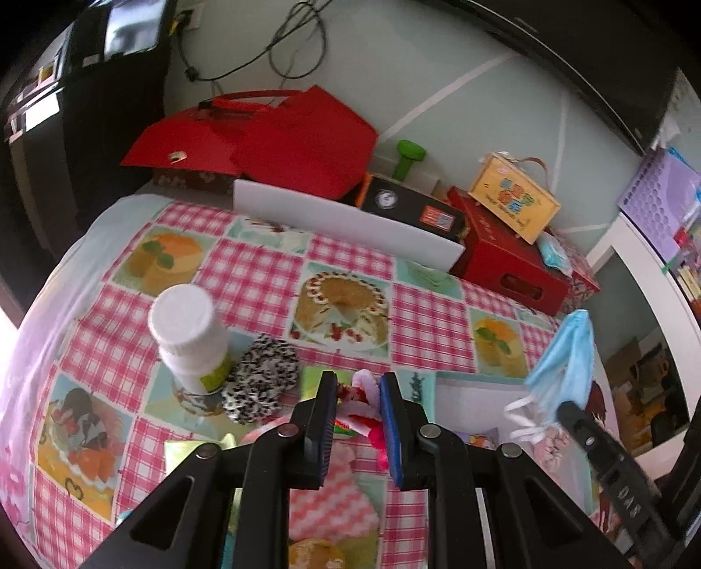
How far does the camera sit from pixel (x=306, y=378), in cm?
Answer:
23.3 cm
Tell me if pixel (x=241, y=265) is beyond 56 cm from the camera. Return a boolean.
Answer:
False
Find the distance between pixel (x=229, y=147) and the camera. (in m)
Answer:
0.389 m
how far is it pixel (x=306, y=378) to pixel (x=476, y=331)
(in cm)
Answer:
26.3 cm
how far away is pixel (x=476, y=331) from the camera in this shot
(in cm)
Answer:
36.9 cm
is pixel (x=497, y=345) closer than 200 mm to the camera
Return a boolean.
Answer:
False
